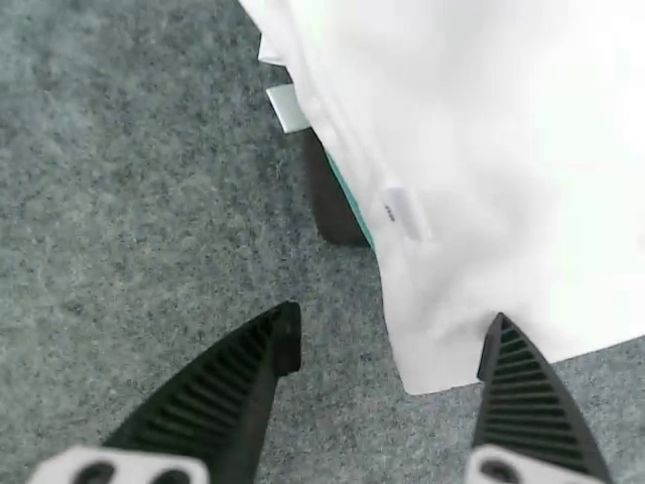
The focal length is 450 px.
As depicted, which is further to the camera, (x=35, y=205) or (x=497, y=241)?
(x=35, y=205)

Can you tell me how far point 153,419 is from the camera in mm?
84

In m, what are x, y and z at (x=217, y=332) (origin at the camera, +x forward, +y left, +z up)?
(0.176, 0.045, -0.035)

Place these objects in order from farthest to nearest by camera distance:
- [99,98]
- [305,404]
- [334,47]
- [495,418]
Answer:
[305,404], [99,98], [334,47], [495,418]

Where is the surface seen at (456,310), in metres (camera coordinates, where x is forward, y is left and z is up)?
(0.135, -0.037, -0.020)

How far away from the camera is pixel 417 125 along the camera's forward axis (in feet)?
0.390

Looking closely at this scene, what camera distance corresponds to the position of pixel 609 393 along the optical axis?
0.666ft

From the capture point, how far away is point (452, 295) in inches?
5.29

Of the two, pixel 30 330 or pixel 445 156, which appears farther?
pixel 30 330

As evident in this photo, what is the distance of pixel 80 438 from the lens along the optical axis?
0.584ft

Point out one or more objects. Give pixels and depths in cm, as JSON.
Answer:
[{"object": "white shirt", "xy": [484, 151], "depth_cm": 12.0}]

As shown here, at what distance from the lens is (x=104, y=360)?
173 millimetres

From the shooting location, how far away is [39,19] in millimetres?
148

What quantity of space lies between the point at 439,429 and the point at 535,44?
15.4 cm

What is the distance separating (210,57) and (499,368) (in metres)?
0.133

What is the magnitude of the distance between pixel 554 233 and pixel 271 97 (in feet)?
0.286

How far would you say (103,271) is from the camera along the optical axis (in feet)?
0.546

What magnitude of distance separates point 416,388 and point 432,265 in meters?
0.043
